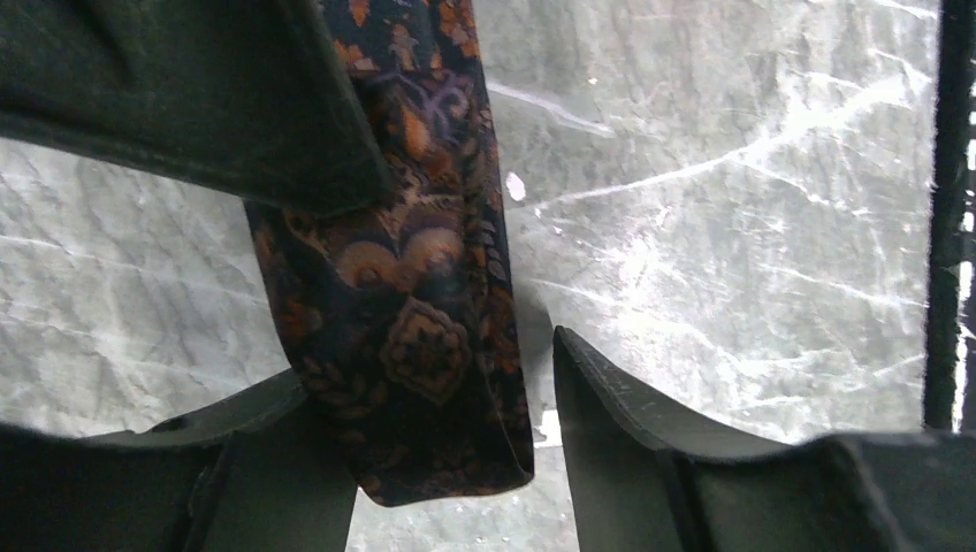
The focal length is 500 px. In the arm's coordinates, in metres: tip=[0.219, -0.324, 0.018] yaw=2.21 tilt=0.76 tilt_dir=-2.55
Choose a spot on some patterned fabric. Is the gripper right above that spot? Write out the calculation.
Patterned fabric: pixel (388, 276)
Where the gripper would land: (466, 337)
Error right in the picture ≈ -0.013 m
Error up in the picture ≈ 0.026 m
Picture right, in the arm's axes = (cos(yaw), sin(yaw)) = (cos(2.21), sin(2.21)) = (-0.597, 0.803)
Picture up, in the arm's axes = (-sin(yaw), cos(yaw)) = (-0.803, -0.597)
Move = error right * picture right + error up * picture up = -0.013 * (-0.597, 0.803) + 0.026 * (-0.803, -0.597) = (-0.013, -0.026) m
Target = tip + move = (0.219, -0.324) + (-0.013, -0.026) = (0.206, -0.350) m
Distance to move = sqrt((-0.013)^2 + (-0.026)^2) = 0.029 m
Lined up (within 0.02 m)? 0.029 >= 0.02, so no
